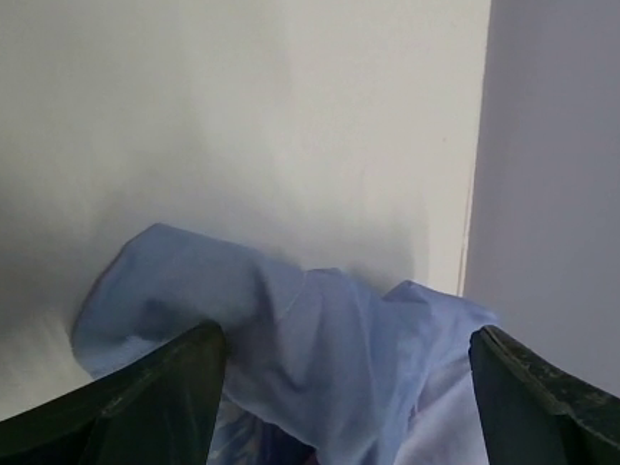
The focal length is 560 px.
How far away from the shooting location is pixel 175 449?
11.7cm

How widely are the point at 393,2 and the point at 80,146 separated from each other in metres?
0.151

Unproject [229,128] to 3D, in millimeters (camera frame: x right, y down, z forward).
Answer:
(-23, -31, 173)

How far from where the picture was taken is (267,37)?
176 mm

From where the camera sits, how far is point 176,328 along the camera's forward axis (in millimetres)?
151

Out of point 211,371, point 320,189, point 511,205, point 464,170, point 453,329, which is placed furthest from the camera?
point 511,205

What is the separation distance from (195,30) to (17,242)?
6.9cm

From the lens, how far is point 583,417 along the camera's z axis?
7.9 centimetres

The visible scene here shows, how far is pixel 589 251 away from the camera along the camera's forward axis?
0.396m

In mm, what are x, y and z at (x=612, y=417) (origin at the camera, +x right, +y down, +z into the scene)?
(46, 28, 79)

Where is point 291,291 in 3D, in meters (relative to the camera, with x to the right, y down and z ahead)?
(-0.005, 0.017, 0.164)

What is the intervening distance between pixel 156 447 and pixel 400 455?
22.7 cm

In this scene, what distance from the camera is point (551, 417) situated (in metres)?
0.083

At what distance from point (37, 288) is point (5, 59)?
1.95 inches

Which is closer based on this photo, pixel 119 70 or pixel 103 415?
pixel 103 415

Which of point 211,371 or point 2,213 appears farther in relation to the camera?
point 211,371

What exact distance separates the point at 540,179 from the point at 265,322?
0.303 meters

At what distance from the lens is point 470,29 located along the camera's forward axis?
12.25 inches

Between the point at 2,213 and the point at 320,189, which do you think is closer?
the point at 2,213

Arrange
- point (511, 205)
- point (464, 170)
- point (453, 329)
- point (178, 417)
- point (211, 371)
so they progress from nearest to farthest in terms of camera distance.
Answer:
1. point (178, 417)
2. point (211, 371)
3. point (453, 329)
4. point (464, 170)
5. point (511, 205)

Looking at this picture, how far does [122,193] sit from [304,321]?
2.35 inches

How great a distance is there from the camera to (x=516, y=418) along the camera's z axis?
0.344ft

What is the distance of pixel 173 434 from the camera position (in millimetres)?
116
